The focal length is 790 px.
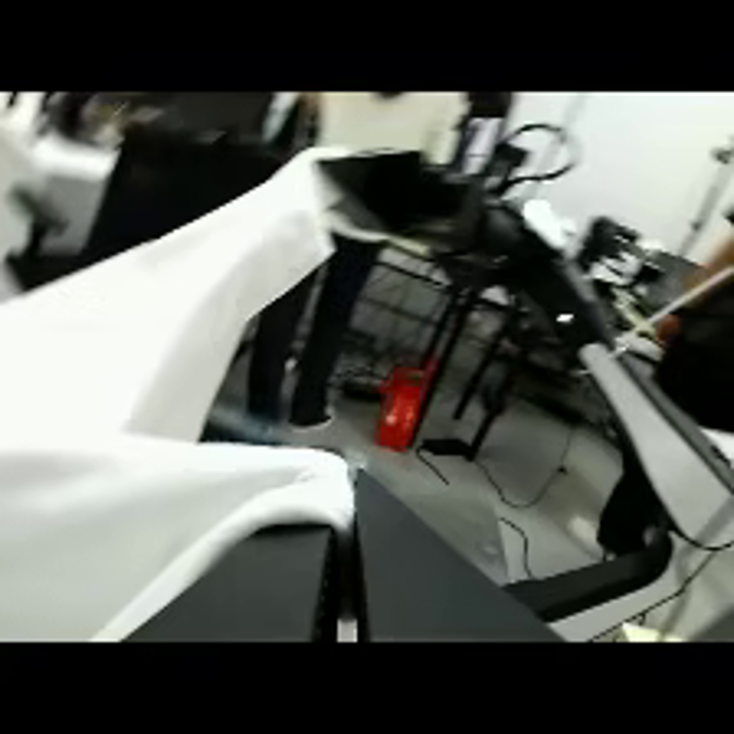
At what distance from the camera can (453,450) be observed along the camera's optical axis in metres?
3.51

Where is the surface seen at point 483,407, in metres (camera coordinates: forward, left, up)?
(4.136, -0.740, -0.149)

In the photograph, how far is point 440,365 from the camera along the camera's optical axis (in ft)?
10.51

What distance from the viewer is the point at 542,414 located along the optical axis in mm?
4299

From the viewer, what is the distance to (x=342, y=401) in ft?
11.59

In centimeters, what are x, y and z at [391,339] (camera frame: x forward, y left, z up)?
(435.8, -27.3, 22.4)

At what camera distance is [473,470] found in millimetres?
3422

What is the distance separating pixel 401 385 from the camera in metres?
3.26

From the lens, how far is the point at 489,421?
344.1 centimetres

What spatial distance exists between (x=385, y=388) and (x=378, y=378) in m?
0.45

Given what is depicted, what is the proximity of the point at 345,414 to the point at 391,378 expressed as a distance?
278 millimetres

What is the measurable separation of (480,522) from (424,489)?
0.11 m

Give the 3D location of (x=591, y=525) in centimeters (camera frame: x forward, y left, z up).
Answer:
(333.7, -105.6, -62.1)

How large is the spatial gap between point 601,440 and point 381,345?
130.0 centimetres

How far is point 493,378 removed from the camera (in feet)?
14.62

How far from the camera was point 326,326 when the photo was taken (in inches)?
116.83

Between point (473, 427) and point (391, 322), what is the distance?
0.95 meters
